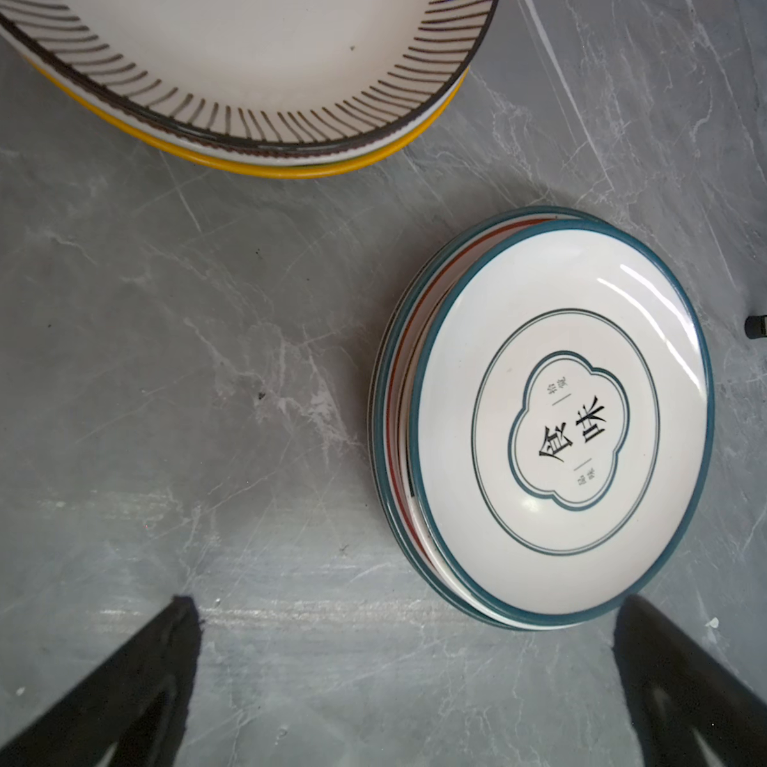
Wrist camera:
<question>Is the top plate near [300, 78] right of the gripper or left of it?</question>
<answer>left</answer>
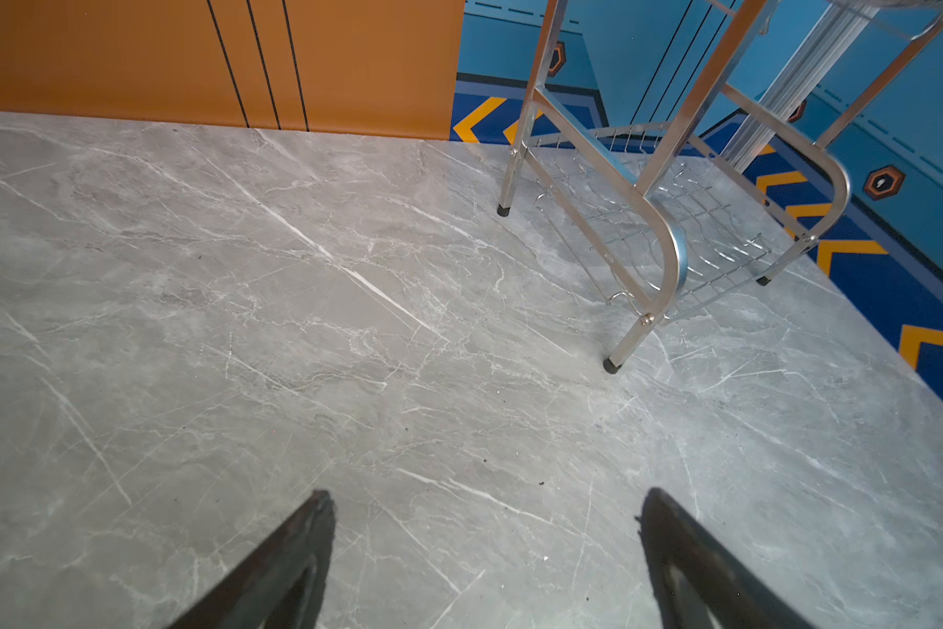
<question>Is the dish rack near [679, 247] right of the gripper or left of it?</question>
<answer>right</answer>
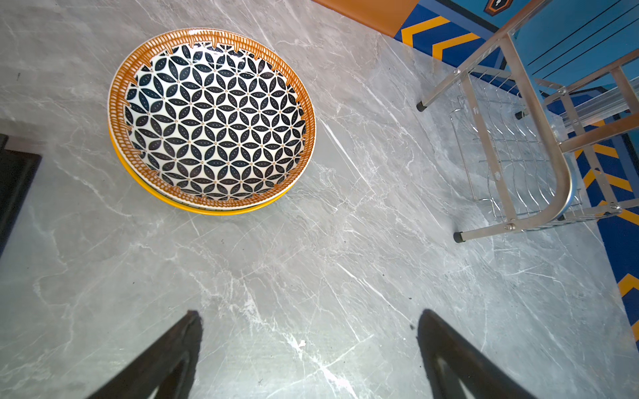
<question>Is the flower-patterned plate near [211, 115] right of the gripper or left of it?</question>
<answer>left</answer>
